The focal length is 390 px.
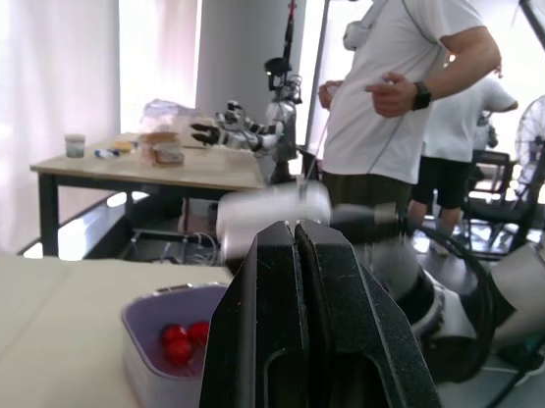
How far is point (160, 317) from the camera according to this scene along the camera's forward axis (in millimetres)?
436

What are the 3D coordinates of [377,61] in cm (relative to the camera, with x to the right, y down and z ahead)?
(28.6, -39.0, 106.1)

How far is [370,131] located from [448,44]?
0.916 ft

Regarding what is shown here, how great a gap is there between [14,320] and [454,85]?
3.285 ft

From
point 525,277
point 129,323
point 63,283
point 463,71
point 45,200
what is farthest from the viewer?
point 45,200

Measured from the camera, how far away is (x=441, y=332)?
12.33 inches

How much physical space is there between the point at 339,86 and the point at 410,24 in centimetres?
25.3

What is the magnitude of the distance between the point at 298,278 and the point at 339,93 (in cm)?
113.6

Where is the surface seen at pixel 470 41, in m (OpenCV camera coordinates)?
(0.480, -0.394, 0.945)

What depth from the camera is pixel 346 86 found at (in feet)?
3.665

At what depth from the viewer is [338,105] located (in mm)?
1130

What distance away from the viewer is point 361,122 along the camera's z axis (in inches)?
42.30

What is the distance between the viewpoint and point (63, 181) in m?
1.230

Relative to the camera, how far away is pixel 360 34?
111.6cm

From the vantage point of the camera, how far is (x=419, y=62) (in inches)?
40.72

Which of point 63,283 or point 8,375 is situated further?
point 63,283

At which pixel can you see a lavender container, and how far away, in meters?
[153,371], 0.318 meters

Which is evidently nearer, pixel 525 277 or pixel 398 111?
pixel 525 277
